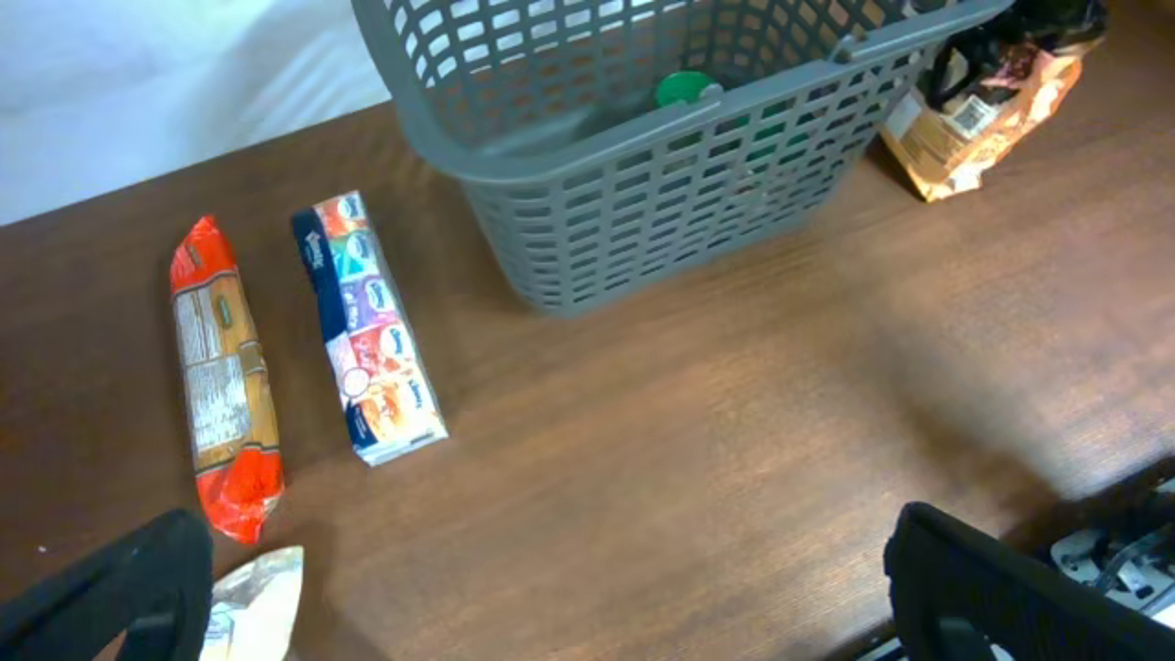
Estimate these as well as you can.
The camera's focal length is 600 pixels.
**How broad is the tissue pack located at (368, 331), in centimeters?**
7.5 cm.

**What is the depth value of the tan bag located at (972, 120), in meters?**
0.574 m.

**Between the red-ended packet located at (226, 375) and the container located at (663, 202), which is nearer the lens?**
The container.

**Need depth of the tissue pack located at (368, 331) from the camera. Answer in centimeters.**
53.5 cm.

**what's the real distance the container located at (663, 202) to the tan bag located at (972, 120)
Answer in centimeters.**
35.9 cm.

